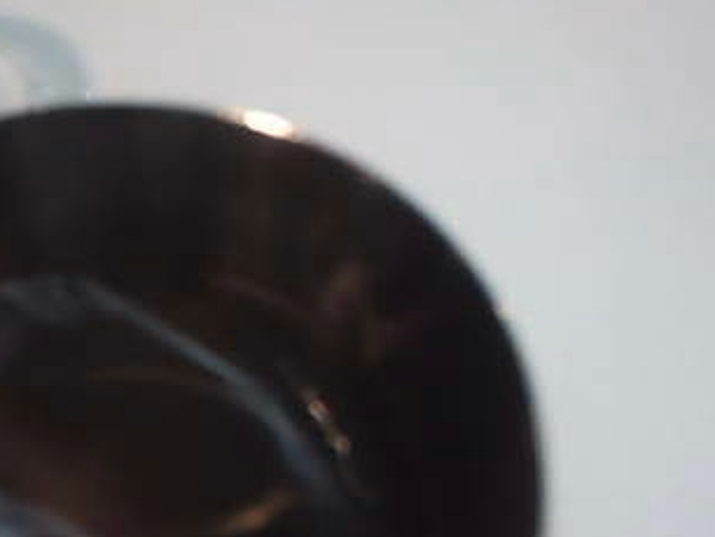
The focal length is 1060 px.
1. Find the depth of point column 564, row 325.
Around 20.6cm.
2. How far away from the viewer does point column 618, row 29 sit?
Around 25.5cm.
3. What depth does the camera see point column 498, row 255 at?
Around 21.7cm.
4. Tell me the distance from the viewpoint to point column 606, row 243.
Around 21.7cm.
